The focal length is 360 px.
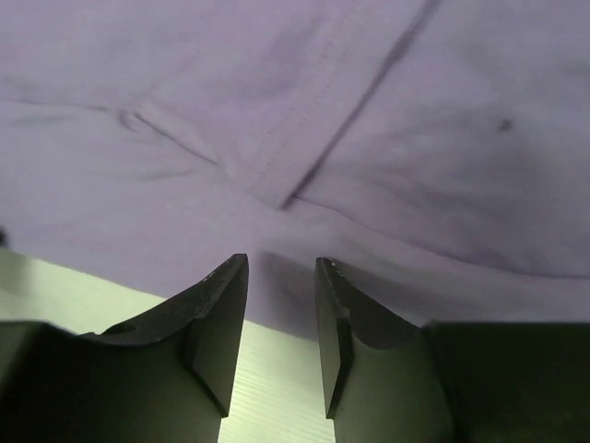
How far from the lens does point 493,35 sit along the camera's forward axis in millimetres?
108

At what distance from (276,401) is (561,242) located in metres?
0.15

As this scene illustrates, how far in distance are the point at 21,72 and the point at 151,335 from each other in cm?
22.2

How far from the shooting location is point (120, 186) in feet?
0.66

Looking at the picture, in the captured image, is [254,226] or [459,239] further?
[254,226]

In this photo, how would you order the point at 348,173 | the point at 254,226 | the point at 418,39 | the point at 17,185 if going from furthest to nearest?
the point at 17,185
the point at 254,226
the point at 348,173
the point at 418,39

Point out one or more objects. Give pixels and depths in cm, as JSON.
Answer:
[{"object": "lavender cloth", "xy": [369, 111], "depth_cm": 13.0}]

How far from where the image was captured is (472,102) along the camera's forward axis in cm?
11.4

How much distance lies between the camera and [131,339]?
6.8 cm

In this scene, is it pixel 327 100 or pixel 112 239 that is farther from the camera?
pixel 112 239

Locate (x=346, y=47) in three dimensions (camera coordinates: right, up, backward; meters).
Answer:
(0.018, 0.063, -0.125)

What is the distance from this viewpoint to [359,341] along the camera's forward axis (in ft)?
0.21

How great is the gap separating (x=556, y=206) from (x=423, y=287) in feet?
0.17

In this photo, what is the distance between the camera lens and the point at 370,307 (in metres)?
0.09

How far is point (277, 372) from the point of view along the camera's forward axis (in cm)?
18.8

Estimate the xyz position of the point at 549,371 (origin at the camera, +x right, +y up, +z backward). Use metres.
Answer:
(0.023, -0.013, -0.033)

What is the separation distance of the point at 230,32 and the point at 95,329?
8.67 inches

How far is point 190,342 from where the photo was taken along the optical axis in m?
0.08
